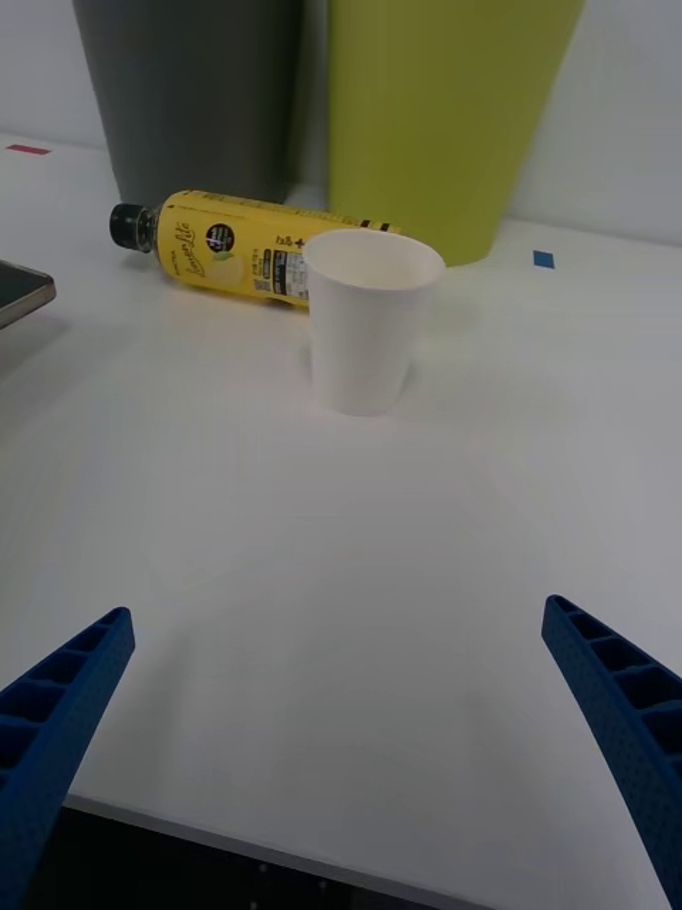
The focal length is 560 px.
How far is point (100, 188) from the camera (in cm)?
54.5
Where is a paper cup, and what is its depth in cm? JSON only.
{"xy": [370, 320], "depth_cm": 26.8}
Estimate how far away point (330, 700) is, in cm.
19.5
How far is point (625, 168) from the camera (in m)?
0.55
